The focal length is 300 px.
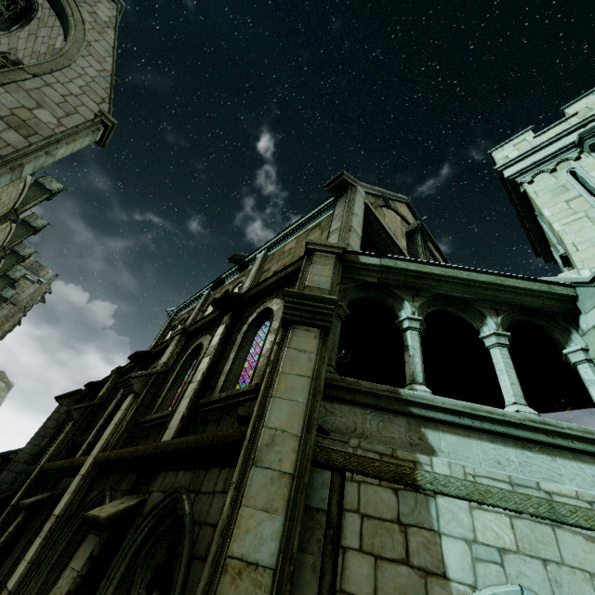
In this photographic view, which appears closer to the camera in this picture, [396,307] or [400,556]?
[400,556]

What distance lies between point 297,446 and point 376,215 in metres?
9.15

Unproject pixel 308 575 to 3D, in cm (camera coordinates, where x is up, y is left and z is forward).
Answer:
(-233, -9, 250)

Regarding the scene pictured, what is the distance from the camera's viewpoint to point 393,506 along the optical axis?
9.56ft

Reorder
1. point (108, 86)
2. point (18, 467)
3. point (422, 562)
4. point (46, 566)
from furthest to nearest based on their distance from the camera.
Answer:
point (18, 467) → point (108, 86) → point (46, 566) → point (422, 562)

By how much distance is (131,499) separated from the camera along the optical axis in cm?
422

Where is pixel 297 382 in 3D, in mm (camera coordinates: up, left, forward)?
(-977, -5, 3418)

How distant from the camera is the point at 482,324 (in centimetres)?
511

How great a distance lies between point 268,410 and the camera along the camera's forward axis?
3211 mm

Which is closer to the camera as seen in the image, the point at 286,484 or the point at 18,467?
the point at 286,484

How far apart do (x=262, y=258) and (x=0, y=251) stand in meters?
27.6

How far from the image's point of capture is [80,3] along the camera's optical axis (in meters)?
10.7

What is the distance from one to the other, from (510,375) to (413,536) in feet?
9.42

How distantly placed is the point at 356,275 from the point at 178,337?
552 centimetres

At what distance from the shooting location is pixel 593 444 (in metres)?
3.52

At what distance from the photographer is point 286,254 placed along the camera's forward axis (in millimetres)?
10977

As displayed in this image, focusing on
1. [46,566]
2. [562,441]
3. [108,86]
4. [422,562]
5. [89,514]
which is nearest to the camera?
[422,562]

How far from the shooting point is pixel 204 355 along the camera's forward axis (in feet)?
20.5

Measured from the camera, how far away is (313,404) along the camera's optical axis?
337cm

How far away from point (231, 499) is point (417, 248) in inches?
468

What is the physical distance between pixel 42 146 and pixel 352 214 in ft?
28.3

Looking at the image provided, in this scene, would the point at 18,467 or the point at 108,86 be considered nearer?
the point at 108,86

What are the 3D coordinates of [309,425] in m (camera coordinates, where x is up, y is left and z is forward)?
(-1.38, -0.13, 3.21)
